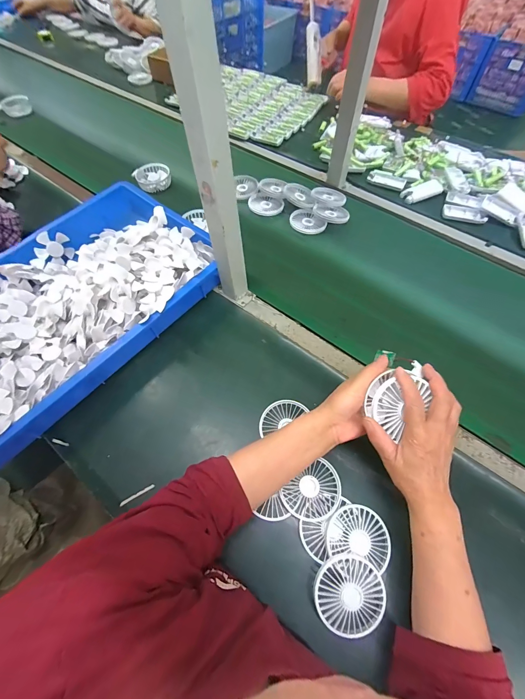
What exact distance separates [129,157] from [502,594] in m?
1.655

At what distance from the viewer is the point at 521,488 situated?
0.433m

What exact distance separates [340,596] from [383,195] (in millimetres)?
836

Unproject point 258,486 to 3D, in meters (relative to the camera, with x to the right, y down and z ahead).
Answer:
(-0.005, 0.176, 0.386)

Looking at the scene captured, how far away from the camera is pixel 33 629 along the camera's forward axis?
0.160 m

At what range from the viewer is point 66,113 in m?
1.111

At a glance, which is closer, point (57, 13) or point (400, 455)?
point (400, 455)

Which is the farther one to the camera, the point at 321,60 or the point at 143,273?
the point at 321,60

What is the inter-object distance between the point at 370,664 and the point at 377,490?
193 millimetres

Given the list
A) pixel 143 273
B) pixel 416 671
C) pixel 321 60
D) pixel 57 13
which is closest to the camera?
pixel 416 671

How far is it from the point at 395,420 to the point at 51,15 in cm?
247.9

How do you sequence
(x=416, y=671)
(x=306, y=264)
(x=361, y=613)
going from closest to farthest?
(x=416, y=671) → (x=361, y=613) → (x=306, y=264)

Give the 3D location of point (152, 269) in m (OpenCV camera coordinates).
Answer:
(-0.197, -0.144, 0.539)

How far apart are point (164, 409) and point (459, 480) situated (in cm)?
48.9

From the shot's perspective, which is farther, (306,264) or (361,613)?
(306,264)

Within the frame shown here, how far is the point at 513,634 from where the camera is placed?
384mm

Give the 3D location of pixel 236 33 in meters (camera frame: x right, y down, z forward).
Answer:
(-0.148, -1.792, 1.706)

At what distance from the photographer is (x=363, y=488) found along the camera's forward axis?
45.4 cm

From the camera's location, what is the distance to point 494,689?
29.4cm

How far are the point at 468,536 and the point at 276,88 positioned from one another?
54.39 inches

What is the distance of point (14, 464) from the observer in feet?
3.794

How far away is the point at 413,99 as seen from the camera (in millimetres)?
917

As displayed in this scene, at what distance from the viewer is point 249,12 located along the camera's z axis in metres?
1.676
